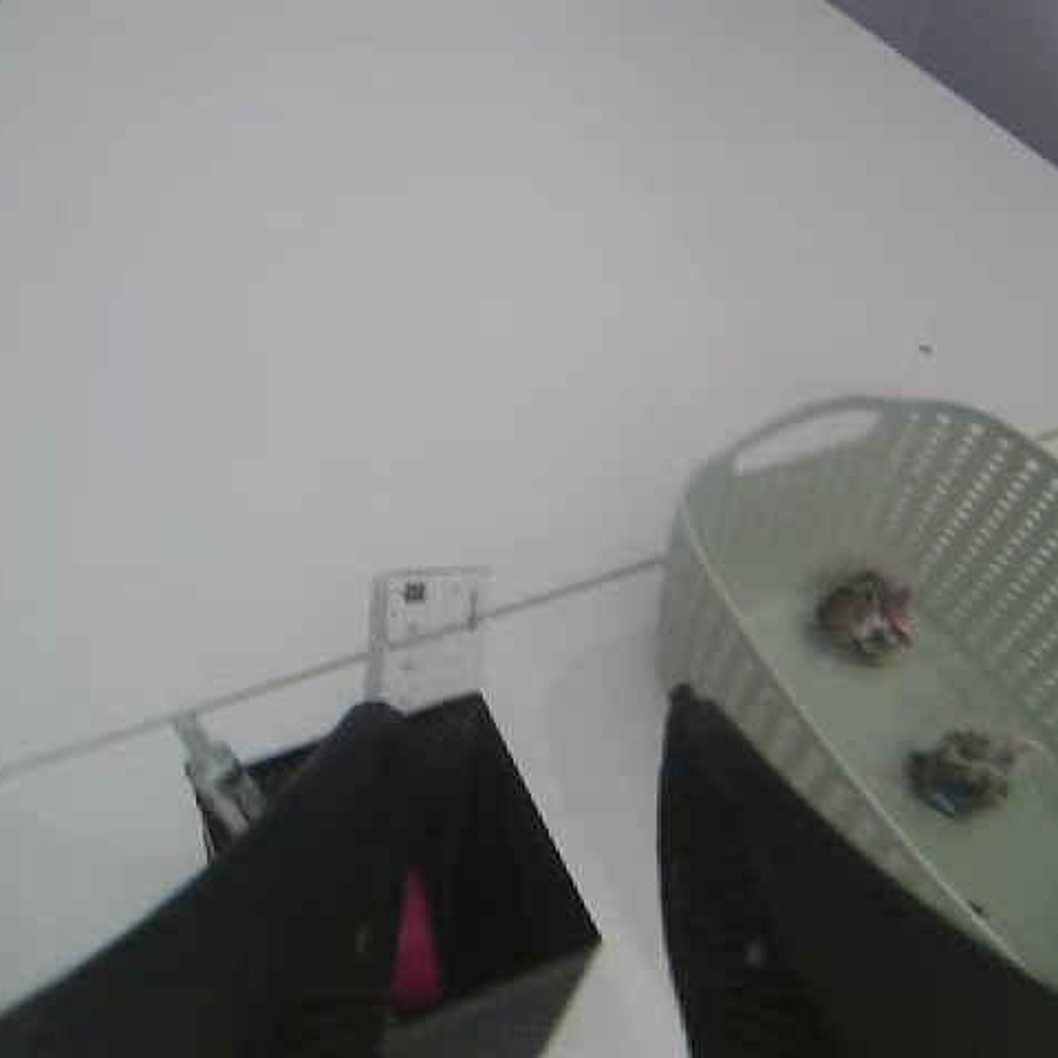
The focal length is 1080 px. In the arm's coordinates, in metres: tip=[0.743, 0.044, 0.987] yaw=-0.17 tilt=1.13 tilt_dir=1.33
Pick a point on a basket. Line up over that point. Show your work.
Basket: at (1043, 508)
Where the gripper would land: below the picture
Error right in the picture: about 0.214 m
Error up in the picture: about 0.212 m
Picture right, in the arm's axes = (cos(yaw), sin(yaw)) = (cos(-0.17), sin(-0.17)) = (0.986, -0.169)
Picture up, in the arm's axes = (-sin(yaw), cos(yaw)) = (0.169, 0.986)
Move = error right * picture right + error up * picture up = 0.214 * (0.986, -0.169) + 0.212 * (0.169, 0.986) = (0.247, 0.173) m
New position = tip + move = (0.743, 0.044) + (0.247, 0.173) = (0.990, 0.217) m
Distance to move = sqrt(0.247^2 + 0.173^2) = 0.302 m
Lined up to begin with (within 0.02 m)? 0.302 >= 0.02, so no
